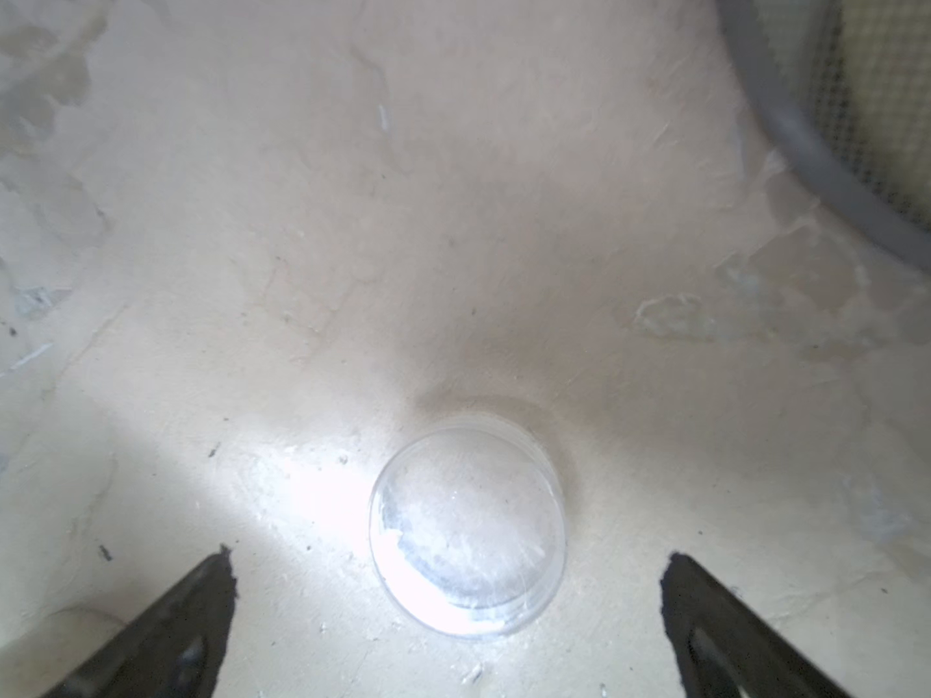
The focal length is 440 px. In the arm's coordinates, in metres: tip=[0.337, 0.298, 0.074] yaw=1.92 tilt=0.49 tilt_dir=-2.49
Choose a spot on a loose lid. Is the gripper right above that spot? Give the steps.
Loose lid: at (471, 528)
Spot straight below the gripper: (477, 496)
Offset right in the picture ≈ -0.002 m
Offset up in the picture ≈ -0.011 m
Picture right, in the arm's axes = (cos(yaw), sin(yaw)) = (cos(1.92), sin(1.92)) = (-0.342, 0.940)
Picture up, in the arm's axes = (-sin(yaw), cos(yaw)) = (-0.940, -0.342)
Move = offset right × picture right + offset up × picture up = -0.002 × (-0.342, 0.940) + (-0.011) × (-0.940, -0.342) = (0.011, 0.002) m
Target = tip + move = (0.337, 0.298) + (0.011, 0.002) = (0.348, 0.300) m
Length of the move = √(0.011² + 0.002²) = 0.011 m
Lined up (within 0.02 m)? 0.011 < 0.02, so yes
